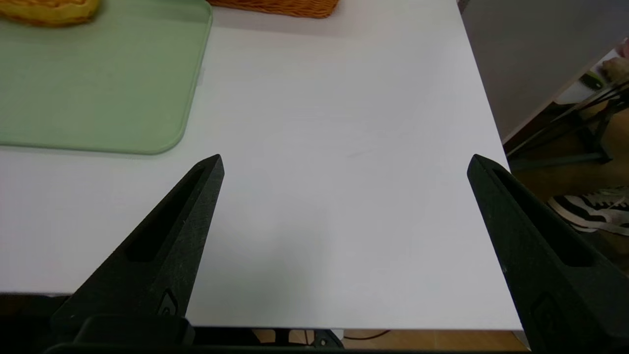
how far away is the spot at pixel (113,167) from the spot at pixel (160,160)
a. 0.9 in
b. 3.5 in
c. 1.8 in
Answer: c
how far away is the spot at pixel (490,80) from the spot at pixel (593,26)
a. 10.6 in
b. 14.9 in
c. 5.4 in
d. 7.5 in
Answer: a
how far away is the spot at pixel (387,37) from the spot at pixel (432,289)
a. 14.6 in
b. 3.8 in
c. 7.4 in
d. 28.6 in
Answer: a
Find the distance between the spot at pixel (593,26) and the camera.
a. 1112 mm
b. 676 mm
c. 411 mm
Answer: b
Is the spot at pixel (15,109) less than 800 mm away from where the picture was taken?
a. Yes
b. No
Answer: a
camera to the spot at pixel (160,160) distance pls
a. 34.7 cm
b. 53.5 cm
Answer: a
